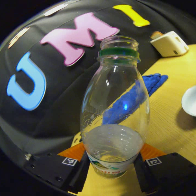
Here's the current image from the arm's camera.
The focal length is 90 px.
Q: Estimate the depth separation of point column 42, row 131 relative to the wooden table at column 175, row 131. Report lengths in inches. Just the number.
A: 16.5
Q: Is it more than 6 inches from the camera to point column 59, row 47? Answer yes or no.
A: Yes
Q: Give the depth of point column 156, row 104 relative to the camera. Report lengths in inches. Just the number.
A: 9.1
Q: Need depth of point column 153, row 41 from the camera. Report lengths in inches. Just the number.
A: 13.6
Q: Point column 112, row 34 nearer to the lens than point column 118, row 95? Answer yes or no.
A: No
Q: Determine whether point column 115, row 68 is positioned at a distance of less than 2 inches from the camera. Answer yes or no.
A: No
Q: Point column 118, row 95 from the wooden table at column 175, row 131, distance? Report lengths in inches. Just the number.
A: 7.2
